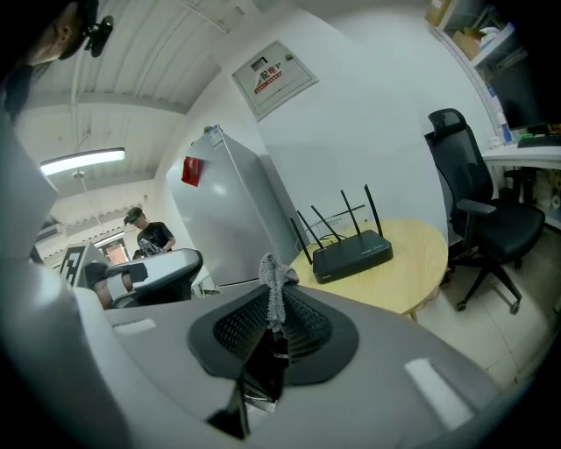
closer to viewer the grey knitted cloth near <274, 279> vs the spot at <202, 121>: the grey knitted cloth near <274, 279>
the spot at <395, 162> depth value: 49.1 cm
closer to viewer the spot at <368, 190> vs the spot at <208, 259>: the spot at <368, 190>
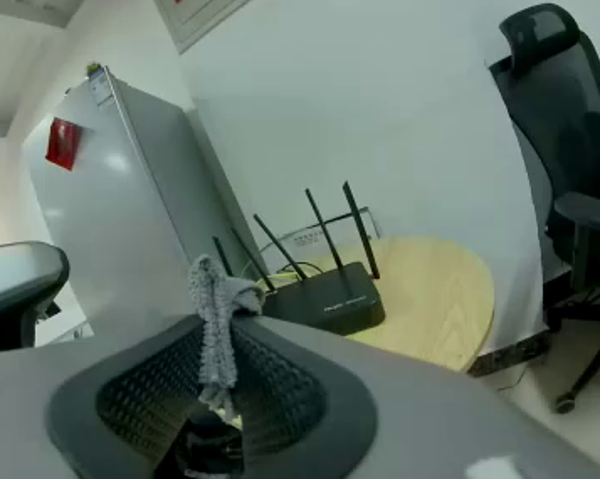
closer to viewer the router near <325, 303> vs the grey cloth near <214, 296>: the grey cloth
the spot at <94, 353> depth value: 5.9 cm
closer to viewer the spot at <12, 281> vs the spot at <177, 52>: the spot at <12, 281>
